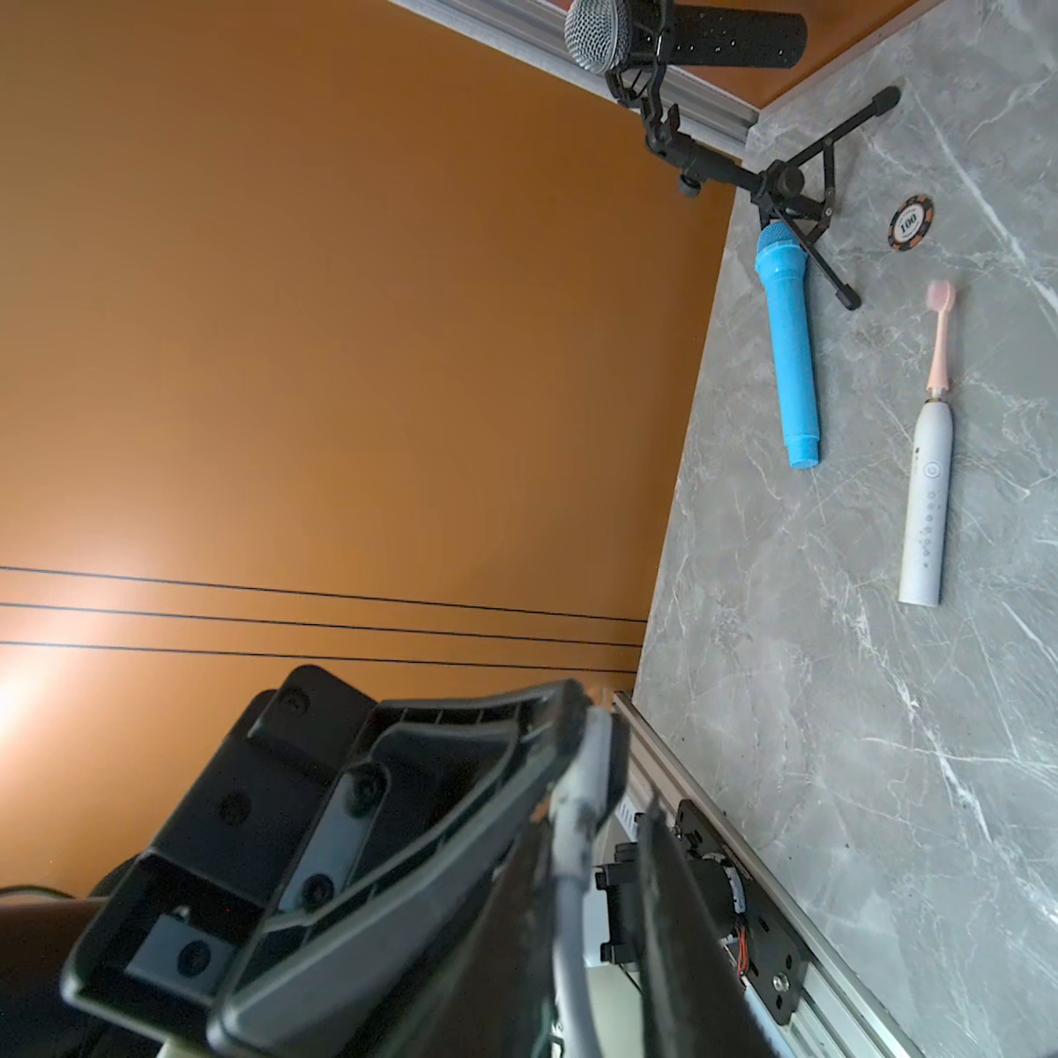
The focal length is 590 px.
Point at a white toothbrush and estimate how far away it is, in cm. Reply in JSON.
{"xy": [926, 513], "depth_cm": 41.3}
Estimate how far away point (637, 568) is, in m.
0.844
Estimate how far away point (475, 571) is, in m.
0.760
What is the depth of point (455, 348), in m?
0.700
